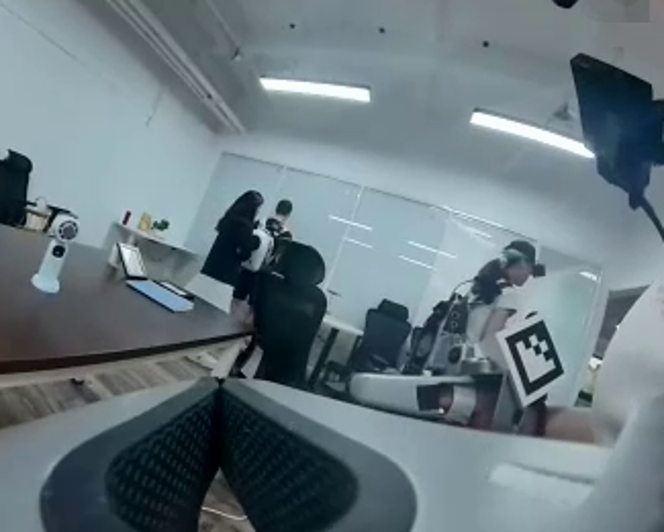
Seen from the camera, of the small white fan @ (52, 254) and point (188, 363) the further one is point (188, 363).
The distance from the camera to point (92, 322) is 0.50 m.
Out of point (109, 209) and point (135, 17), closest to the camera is point (135, 17).
